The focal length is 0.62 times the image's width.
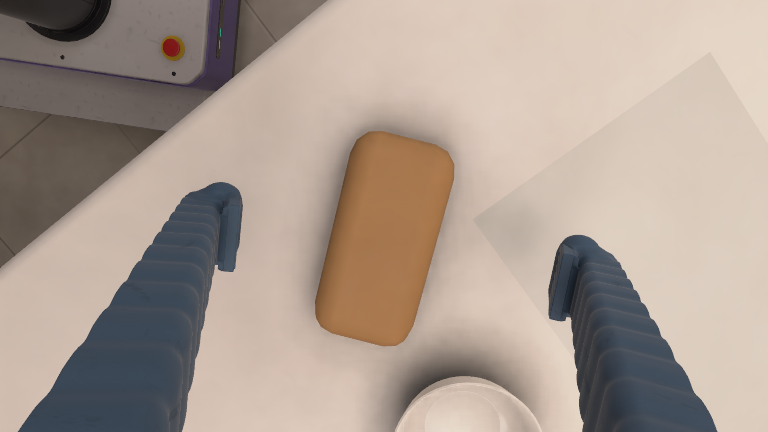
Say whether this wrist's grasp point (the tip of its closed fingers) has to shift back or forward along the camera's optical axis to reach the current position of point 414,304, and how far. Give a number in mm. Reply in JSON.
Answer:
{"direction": "forward", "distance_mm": 36}

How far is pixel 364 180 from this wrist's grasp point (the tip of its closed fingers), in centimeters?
4.9

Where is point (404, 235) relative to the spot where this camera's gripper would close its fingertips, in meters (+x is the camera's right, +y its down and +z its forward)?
(0.006, -0.005, 0.020)

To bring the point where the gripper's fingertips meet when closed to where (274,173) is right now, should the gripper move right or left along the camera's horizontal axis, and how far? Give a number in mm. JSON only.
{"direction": "left", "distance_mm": 89}

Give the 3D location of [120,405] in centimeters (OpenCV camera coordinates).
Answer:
(-4.6, 3.3, 8.4)

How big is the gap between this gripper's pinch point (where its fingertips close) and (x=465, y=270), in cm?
8.6

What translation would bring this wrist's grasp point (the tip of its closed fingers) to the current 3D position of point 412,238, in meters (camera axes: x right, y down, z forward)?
(0.011, -0.003, 0.020)

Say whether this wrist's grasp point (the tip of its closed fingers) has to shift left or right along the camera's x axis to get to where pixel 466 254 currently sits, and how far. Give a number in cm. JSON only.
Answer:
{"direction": "right", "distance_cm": 5.4}

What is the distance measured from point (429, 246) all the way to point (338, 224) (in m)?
0.06

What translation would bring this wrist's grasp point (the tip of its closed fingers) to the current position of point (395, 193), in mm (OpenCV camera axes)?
(0, -33, 16)

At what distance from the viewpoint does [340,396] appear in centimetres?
38.7

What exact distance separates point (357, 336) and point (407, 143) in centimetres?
13.9

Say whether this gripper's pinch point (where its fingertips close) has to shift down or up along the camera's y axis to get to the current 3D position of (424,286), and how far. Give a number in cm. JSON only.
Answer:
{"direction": "down", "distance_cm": 3.5}

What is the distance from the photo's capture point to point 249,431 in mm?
396

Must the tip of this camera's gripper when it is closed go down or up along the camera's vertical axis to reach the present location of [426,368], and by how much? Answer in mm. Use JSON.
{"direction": "down", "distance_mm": 102}

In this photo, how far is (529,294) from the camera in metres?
0.37

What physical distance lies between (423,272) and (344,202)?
73 mm

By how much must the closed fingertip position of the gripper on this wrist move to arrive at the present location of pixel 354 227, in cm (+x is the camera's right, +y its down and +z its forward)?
(-2.8, -1.1, 2.1)

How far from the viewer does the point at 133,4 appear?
3.078 ft

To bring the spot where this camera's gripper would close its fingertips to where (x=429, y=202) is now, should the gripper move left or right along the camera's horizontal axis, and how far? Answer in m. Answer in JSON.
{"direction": "right", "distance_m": 0.022}
